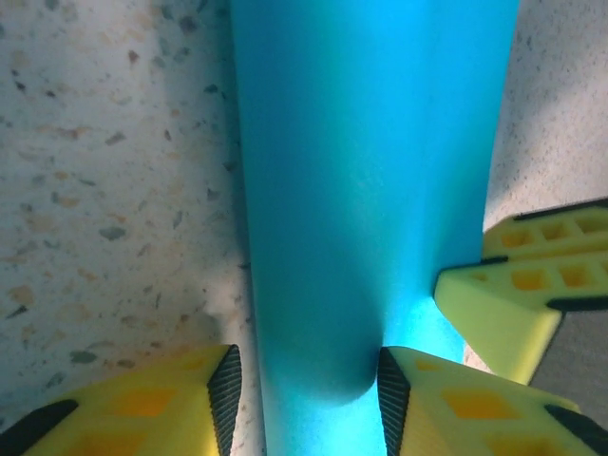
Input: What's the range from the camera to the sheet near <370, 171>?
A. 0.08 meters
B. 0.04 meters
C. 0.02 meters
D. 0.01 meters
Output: A
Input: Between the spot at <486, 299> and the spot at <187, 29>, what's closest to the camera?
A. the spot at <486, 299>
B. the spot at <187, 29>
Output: B
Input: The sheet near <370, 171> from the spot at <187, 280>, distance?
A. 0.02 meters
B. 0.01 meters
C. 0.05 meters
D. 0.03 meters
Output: C
